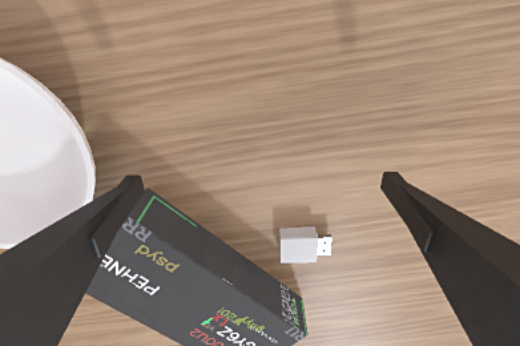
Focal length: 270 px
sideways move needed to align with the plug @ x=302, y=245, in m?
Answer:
Right 0.023 m.
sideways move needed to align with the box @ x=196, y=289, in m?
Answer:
Left 0.037 m.
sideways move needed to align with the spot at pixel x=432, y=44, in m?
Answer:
Right 0.079 m.
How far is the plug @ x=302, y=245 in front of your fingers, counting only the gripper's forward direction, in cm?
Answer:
2.1 cm.
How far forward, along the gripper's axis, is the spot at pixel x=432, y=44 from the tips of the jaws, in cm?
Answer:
3.4 cm.
